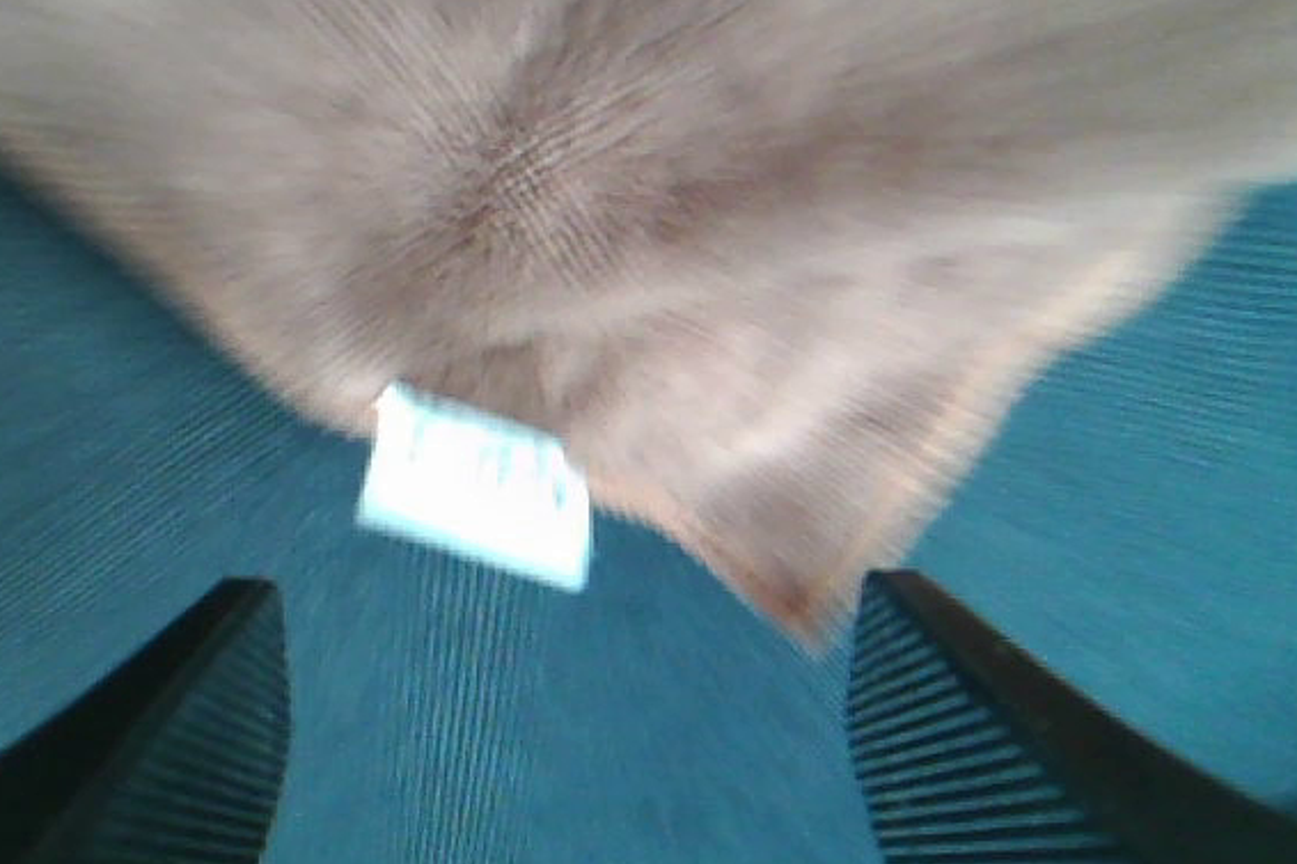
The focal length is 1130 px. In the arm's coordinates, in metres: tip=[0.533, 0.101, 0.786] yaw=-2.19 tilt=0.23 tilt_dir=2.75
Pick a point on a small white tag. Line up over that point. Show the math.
Small white tag: pixel (475, 484)
Going straight down, the gripper lands at: (542, 371)
Error right in the image ≈ -0.010 m
Error up in the image ≈ -0.021 m
Image right, in the arm's axes = (cos(yaw), sin(yaw)) = (cos(-2.19), sin(-2.19)) = (-0.580, -0.814)
Image up, in the arm's axes = (-sin(yaw), cos(yaw)) = (0.814, -0.580)
Move = error right × image right + error up × image up = -0.010 × (-0.580, -0.814) + (-0.021) × (0.814, -0.580) = (-0.011, 0.020) m
New position = tip + move = (0.533, 0.101) + (-0.011, 0.020) = (0.522, 0.121) m
Distance to move = √((-0.011)² + 0.020²) = 0.023 m
Lined up to begin with (within 0.02 m)? 0.023 ≥ 0.02, so no
